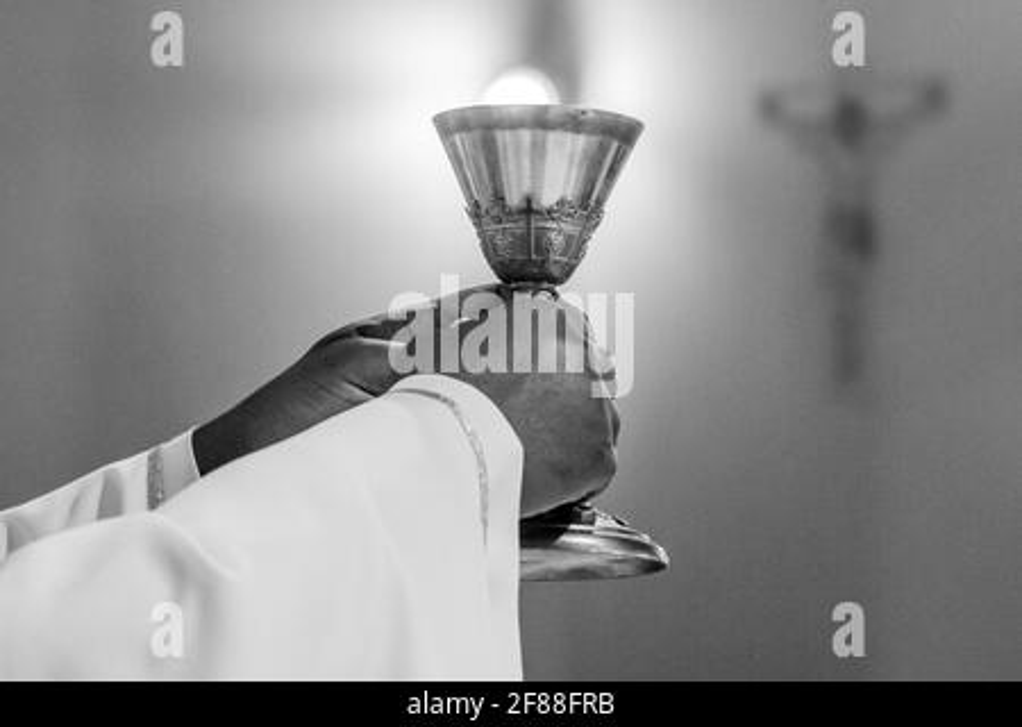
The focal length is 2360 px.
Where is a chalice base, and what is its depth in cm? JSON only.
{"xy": [584, 548], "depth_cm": 110.6}
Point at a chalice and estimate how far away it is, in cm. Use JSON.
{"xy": [539, 251], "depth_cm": 114.9}
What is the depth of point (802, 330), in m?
1.640
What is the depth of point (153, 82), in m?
1.637
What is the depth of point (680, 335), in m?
1.649
